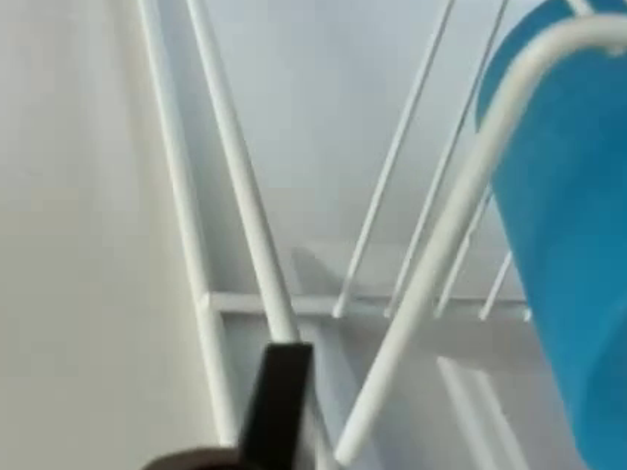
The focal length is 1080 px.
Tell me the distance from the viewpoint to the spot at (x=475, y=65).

0.405 metres.

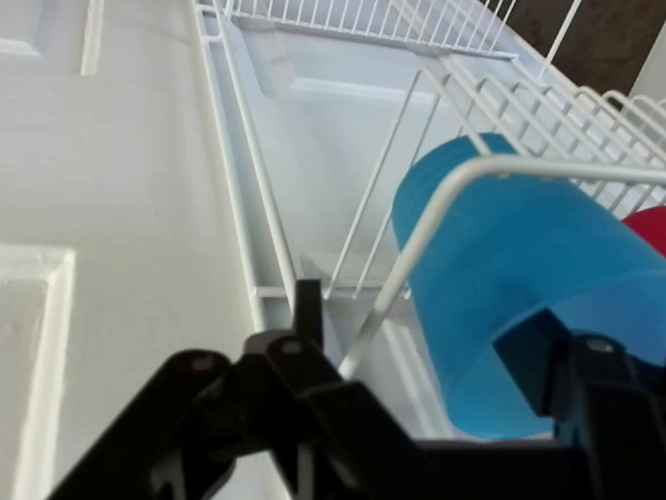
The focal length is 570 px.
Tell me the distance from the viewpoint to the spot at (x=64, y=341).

0.208 metres.

